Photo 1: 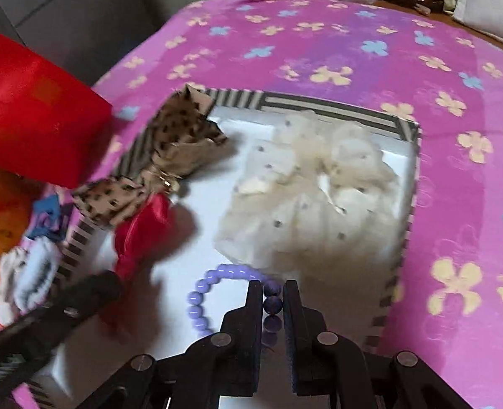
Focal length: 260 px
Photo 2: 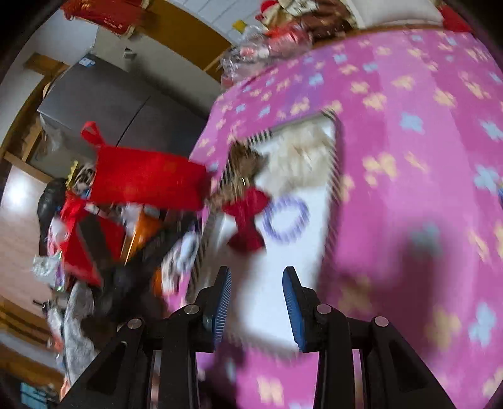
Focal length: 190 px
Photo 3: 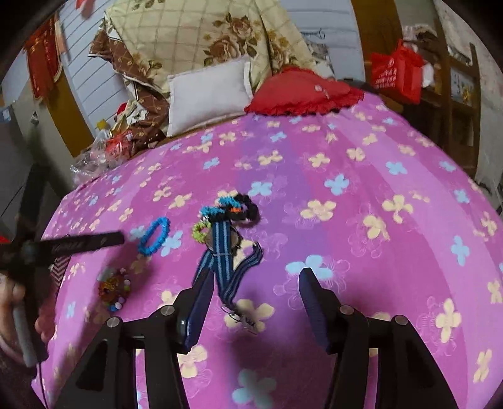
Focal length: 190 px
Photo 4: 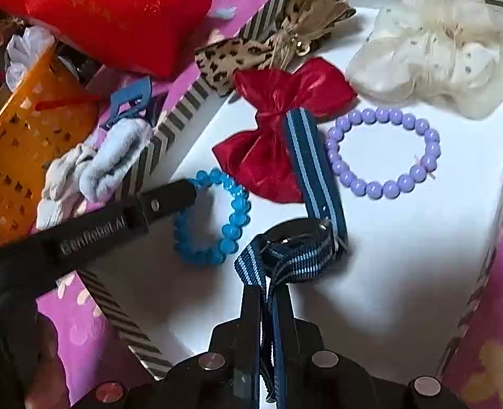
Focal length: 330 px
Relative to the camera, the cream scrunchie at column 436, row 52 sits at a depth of 15.8 centimeters.
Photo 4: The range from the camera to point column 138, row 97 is 31.7 centimeters.
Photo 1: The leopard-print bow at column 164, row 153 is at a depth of 18.5 centimeters.
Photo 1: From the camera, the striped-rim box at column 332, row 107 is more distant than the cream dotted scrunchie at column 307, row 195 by 3.2 centimeters.
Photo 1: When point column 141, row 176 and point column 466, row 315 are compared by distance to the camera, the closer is point column 466, row 315.
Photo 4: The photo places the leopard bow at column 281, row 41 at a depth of 23.6 centimeters.
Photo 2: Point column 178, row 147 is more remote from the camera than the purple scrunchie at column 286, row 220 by 94.6 centimeters.
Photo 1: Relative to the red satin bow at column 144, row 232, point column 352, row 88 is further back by 6.3 centimeters.
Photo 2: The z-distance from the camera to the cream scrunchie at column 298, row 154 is 25.3 centimeters.
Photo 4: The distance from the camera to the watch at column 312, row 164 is 18.1 centimeters.
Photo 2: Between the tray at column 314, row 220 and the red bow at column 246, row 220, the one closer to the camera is the tray.
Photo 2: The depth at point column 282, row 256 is 24.6 centimeters.
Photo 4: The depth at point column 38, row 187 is 35.5 centimeters.
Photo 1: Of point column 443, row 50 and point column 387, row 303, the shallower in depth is point column 387, row 303.
